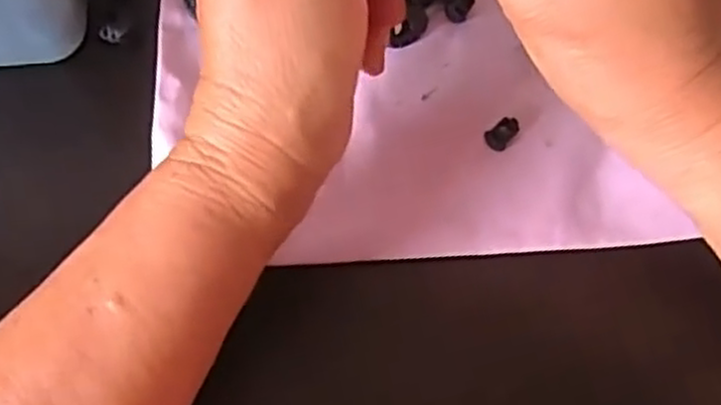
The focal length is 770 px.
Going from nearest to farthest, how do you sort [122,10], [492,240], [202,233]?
1. [202,233]
2. [492,240]
3. [122,10]

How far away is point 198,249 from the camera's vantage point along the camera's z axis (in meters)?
0.23

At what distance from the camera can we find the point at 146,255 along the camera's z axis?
0.763 ft

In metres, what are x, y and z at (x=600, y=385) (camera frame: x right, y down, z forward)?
(0.171, 0.131, 0.548)

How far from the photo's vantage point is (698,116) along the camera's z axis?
224 millimetres

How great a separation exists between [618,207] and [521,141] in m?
0.05

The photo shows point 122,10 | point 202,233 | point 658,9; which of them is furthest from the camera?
point 122,10

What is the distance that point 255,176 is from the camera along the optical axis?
237mm

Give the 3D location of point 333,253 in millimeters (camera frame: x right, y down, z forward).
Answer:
(-11, 20, 304)

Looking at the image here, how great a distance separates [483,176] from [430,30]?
7.2cm

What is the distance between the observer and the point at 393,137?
0.33 m

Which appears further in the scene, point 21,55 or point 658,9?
point 21,55

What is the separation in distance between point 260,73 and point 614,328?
407 mm

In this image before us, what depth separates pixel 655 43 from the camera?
21.6 centimetres

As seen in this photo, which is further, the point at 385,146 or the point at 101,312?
the point at 385,146

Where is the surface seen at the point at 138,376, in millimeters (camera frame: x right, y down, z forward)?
(-66, 52, 230)

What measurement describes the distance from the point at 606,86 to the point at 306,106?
90 mm

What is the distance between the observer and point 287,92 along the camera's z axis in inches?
9.17

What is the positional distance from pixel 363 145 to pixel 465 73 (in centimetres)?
5.6

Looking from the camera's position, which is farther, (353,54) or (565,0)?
(353,54)

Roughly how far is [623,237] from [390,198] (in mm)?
95

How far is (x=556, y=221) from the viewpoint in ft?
1.02

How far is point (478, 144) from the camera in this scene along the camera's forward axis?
32.7 centimetres
